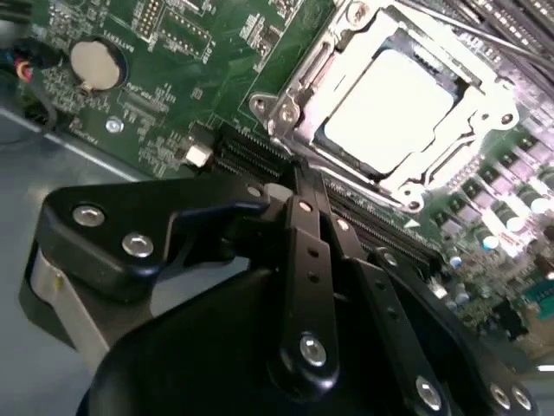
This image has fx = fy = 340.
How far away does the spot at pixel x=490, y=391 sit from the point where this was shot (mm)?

79 mm

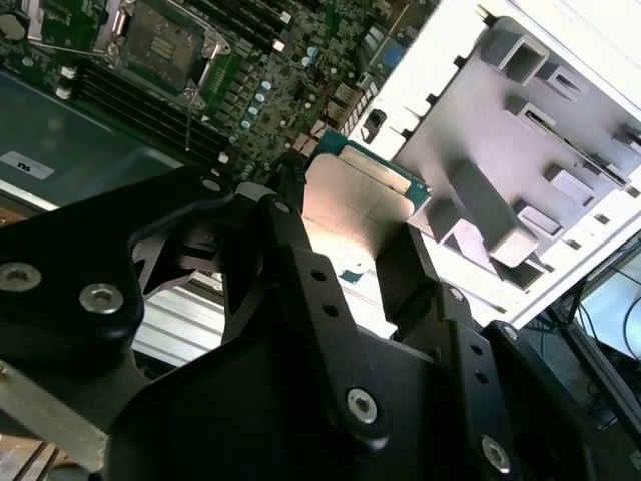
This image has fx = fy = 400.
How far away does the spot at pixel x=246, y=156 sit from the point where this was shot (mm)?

391 mm

